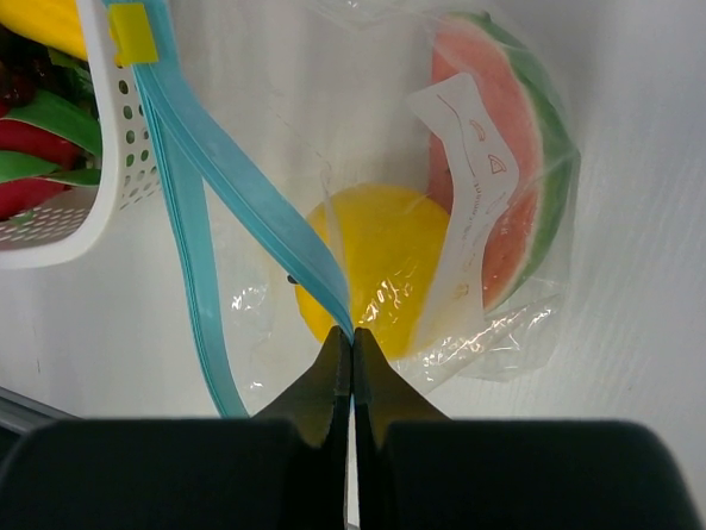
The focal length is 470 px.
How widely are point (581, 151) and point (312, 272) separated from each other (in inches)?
6.63

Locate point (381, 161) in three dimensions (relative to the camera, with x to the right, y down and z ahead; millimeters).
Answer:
(16, -58, 264)

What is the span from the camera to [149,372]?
0.380 metres

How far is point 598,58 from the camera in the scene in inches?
8.45

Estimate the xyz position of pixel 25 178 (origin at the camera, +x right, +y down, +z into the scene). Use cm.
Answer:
(-19.5, -5.2, 27.7)

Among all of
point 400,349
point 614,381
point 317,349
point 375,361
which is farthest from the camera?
point 317,349

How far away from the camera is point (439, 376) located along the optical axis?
0.890 feet

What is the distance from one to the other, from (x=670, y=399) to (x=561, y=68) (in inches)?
7.17

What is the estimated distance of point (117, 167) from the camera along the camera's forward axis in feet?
0.729

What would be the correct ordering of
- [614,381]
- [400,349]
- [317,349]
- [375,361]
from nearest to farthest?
[375,361] → [400,349] → [614,381] → [317,349]

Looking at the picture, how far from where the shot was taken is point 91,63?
20.8 centimetres

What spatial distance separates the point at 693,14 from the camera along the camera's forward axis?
199 mm

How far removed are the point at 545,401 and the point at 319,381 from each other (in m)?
0.217

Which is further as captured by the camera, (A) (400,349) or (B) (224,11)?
(B) (224,11)

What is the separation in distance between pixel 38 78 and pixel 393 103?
0.670 feet

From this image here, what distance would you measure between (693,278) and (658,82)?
9.5 centimetres

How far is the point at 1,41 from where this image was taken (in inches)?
9.82

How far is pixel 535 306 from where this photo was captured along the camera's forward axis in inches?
9.98

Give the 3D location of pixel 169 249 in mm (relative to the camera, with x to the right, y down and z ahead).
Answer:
(-131, -11, 335)

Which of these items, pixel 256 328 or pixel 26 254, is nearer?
pixel 26 254

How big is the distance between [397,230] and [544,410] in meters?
0.152

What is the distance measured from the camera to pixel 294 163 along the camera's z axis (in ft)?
0.926

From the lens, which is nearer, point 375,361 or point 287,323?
point 375,361
